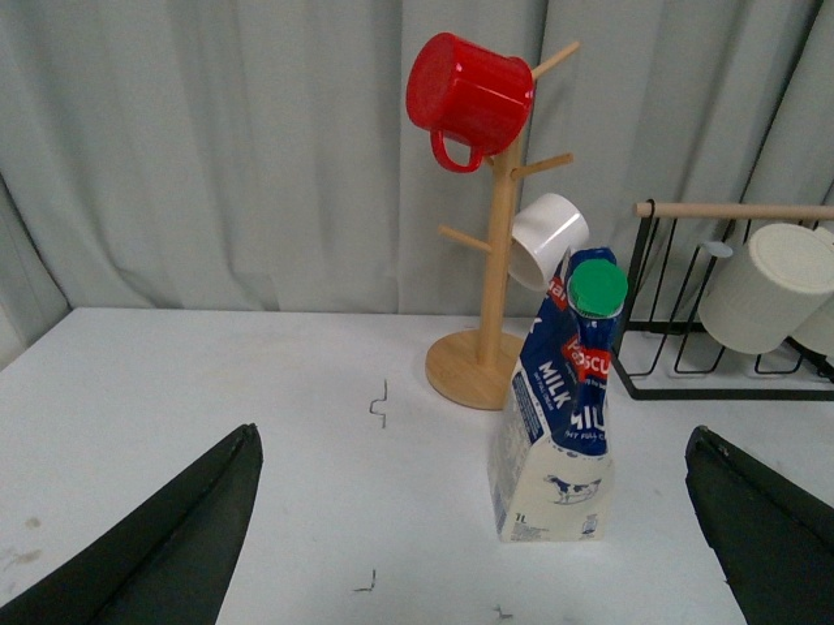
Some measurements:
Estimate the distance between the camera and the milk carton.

around 318 millimetres

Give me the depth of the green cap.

around 278 millimetres

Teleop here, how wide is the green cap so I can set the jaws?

around 31 millimetres

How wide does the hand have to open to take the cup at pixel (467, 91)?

around 91 millimetres

